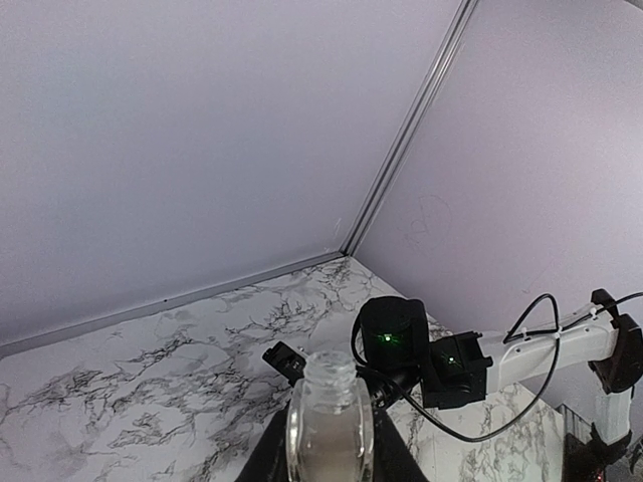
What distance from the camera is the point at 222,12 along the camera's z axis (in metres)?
0.31

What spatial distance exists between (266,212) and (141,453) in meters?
0.44

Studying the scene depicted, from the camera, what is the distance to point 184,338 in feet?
1.44

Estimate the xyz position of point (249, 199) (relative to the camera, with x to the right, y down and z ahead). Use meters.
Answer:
(-0.129, -0.080, 0.547)

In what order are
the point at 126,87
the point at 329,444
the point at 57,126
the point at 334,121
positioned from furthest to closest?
1. the point at 334,121
2. the point at 126,87
3. the point at 57,126
4. the point at 329,444

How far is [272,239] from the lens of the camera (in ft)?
2.19

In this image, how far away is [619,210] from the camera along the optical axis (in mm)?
548

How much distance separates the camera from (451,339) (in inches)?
14.75

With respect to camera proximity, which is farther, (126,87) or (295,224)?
(295,224)

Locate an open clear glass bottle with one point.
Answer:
(330, 427)

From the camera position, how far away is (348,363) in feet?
0.27

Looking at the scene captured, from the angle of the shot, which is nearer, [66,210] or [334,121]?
[66,210]

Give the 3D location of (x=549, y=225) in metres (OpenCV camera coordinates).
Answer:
(0.497, -0.050, 0.651)

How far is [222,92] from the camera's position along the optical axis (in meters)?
0.39

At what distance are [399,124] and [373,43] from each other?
27.3 cm

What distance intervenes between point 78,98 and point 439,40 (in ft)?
2.47

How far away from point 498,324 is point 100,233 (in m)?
0.83

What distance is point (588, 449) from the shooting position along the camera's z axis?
483 millimetres
